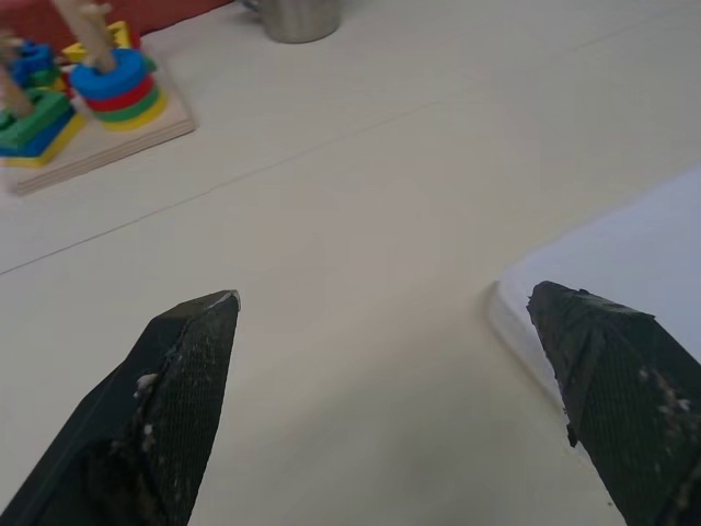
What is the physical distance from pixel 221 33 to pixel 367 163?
244mm

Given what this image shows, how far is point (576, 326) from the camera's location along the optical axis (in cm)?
8.3

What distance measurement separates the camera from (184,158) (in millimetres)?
300

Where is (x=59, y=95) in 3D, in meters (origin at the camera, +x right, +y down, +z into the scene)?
(-0.205, -0.119, 0.302)

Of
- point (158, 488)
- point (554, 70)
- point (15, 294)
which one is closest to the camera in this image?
point (158, 488)

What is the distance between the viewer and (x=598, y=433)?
0.08 m

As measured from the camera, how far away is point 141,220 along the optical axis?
0.879 ft

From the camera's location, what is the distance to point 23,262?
257mm

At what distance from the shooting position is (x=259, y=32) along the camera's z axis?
0.41m

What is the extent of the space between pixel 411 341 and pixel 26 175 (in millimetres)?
283

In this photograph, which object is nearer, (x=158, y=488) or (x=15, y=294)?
(x=158, y=488)

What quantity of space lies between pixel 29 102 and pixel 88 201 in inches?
3.13

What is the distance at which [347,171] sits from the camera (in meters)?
0.27

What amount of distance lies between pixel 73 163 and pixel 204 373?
0.937 feet

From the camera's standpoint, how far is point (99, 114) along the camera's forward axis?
0.30 meters

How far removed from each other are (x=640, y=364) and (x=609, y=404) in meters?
0.01

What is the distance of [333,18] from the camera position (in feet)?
1.25

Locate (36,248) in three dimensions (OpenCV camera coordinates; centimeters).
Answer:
(-19.3, -1.0, 26.3)

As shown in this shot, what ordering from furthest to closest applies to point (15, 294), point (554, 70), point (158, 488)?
point (554, 70)
point (15, 294)
point (158, 488)

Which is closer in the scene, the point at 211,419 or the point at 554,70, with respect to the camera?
the point at 211,419

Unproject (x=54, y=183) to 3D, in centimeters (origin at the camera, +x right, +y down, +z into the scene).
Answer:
(-20.5, -5.6, 29.6)

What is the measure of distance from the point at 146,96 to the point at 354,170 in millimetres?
163

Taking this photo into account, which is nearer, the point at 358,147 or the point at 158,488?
the point at 158,488
